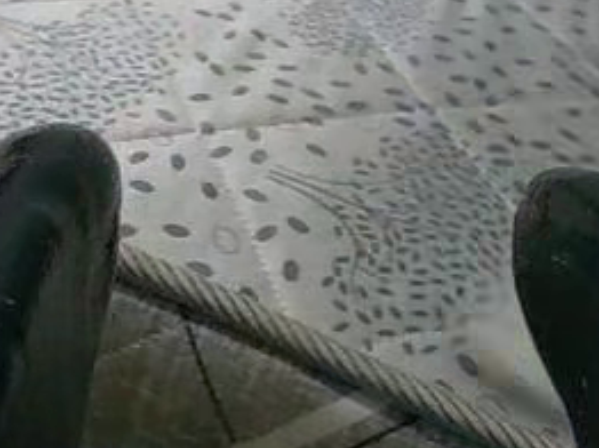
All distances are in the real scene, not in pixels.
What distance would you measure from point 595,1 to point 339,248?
251 millimetres

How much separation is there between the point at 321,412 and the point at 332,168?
9.9cm

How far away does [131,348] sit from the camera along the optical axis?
291 millimetres

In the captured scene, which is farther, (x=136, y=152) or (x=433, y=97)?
(x=433, y=97)

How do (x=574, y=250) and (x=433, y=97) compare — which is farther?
(x=433, y=97)

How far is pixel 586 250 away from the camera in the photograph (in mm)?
89

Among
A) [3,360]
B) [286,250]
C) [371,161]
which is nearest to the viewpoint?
[3,360]

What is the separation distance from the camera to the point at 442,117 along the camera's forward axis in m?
0.377

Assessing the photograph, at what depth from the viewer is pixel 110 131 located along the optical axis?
1.106 ft

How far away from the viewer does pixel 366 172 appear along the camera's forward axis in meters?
0.343

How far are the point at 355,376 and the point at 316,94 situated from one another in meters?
0.136

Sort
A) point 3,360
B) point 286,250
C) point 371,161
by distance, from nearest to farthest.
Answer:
point 3,360, point 286,250, point 371,161

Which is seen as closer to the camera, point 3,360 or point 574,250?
point 3,360

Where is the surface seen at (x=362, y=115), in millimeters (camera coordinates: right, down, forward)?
(24, -44, 369)

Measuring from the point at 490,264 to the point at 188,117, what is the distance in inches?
4.84

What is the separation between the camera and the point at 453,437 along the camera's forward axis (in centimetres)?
27.3

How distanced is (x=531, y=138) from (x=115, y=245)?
0.973 feet

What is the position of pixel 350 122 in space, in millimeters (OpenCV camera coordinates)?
(19, -40, 364)

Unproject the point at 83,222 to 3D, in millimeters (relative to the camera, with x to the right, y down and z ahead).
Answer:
(-20, 0, 86)

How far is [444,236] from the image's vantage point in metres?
0.326

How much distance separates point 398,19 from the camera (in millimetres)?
431

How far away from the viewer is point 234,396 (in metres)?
0.285

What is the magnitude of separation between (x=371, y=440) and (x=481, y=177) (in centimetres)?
12.1
